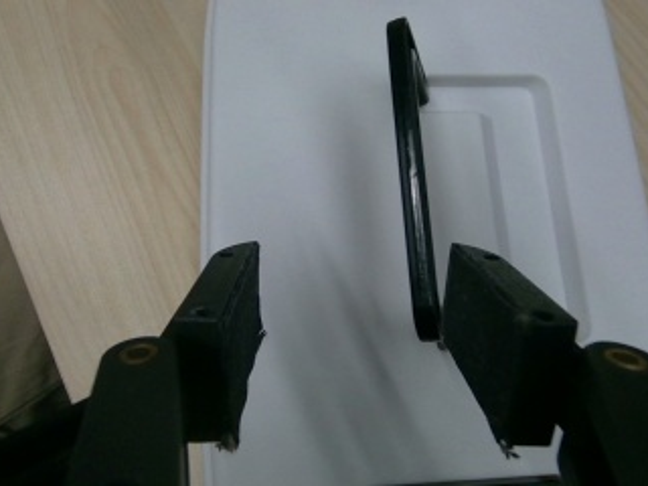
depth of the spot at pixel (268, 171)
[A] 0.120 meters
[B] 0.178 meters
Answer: B
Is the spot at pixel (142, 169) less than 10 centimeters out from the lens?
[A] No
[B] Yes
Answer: A
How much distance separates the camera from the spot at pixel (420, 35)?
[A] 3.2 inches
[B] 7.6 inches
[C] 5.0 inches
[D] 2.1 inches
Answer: B
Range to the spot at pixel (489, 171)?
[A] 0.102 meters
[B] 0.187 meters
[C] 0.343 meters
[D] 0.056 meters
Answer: B
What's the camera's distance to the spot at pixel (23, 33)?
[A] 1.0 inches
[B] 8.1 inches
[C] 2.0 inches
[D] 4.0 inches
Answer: B
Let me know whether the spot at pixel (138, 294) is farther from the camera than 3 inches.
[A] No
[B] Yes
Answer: B
